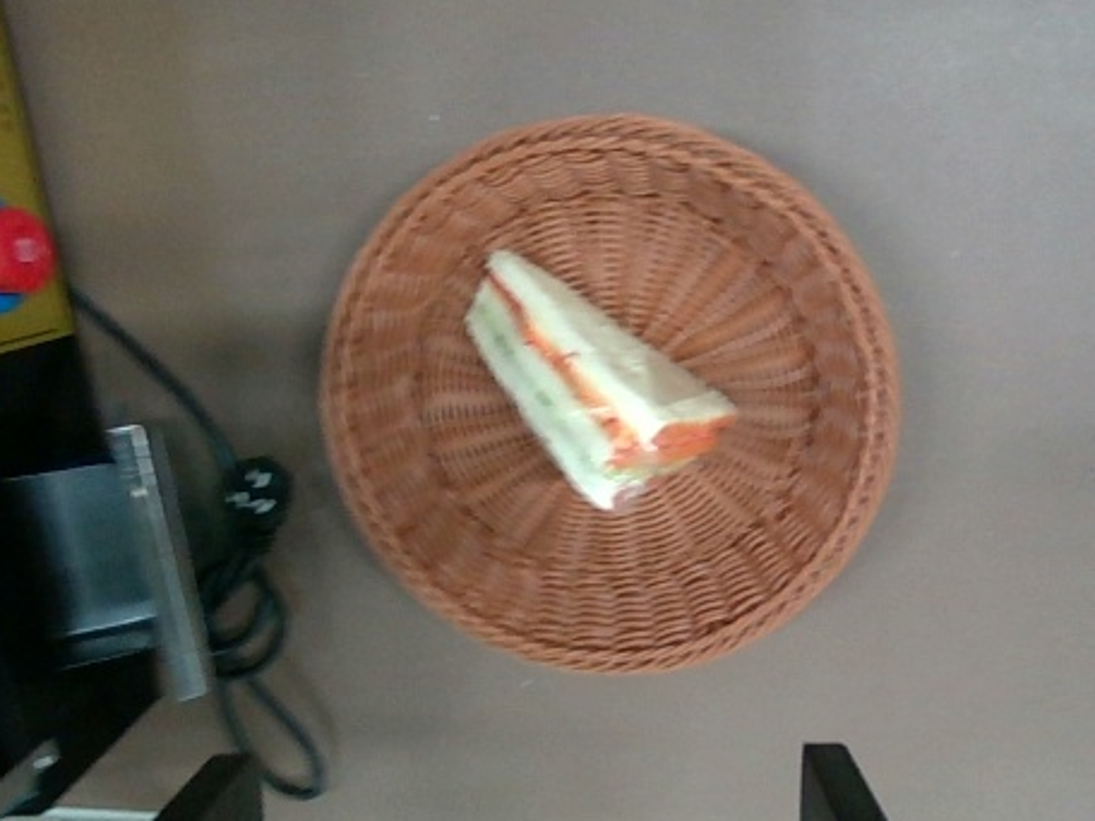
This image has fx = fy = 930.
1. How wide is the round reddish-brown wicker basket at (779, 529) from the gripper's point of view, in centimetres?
approximately 29.8 centimetres
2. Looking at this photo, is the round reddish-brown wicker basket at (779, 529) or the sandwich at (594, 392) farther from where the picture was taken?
the round reddish-brown wicker basket
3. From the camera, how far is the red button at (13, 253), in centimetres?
approximately 47.2 centimetres
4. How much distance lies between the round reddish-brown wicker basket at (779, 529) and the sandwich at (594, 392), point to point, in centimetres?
approximately 13.9 centimetres
